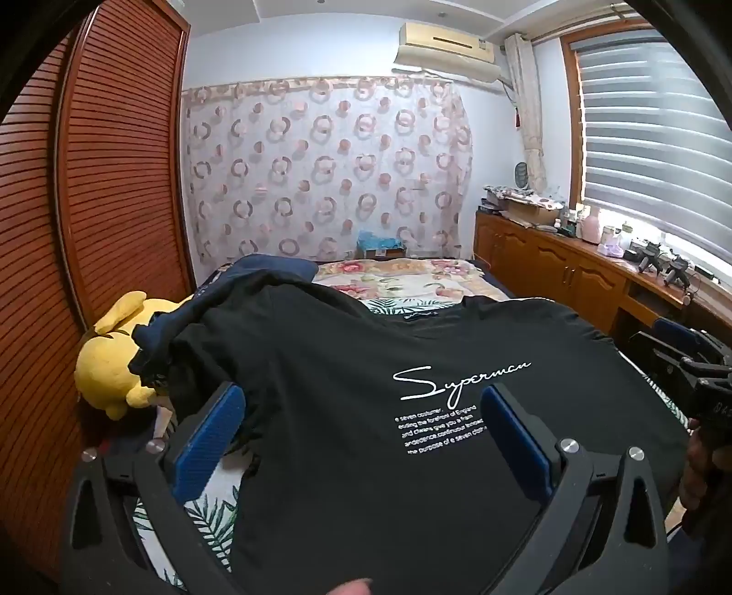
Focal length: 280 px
Question: Find the real distance, not the image one, between pixel 476,134 and pixel 396,508. [feet] Roughly is fine.
Answer: 8 feet

Question: How far away does pixel 385,66 sit from the point where this was shot (feet)? Roughly is fine.
Answer: 5 feet

Question: How much distance separates the camera from pixel 557,208 (feet)? Roughly is fine.
Answer: 5 feet

Question: camera distance: pixel 476,134 less than pixel 384,267? (Y/N)
Answer: N

Question: what is distance of pixel 377,110 to the camera
[feet] Roughly is fine.
Answer: 6 feet

